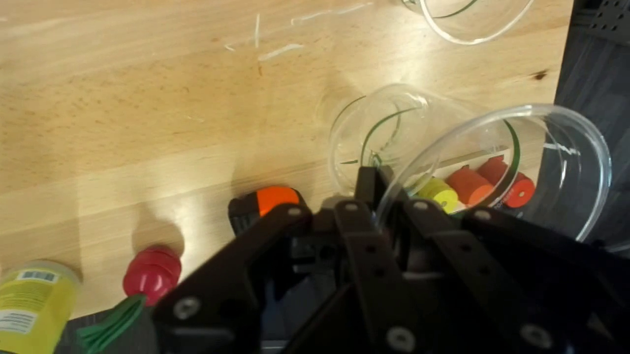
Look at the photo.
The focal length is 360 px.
camera range gap the point at column 79, row 249 over the point at column 160, row 42:
6 cm
depth of the point at column 568, row 249:
10 cm
the point at column 158, row 120 vs the point at column 172, row 313 closest:
the point at column 172, row 313
range the point at column 52, row 291 to the point at column 568, row 249:
39 cm
the point at column 52, row 291 camera range:
32 cm
the point at column 135, row 152 distance from lens:
32 cm
the point at column 160, row 42 ↔ the point at column 172, row 313 distance:
26 cm
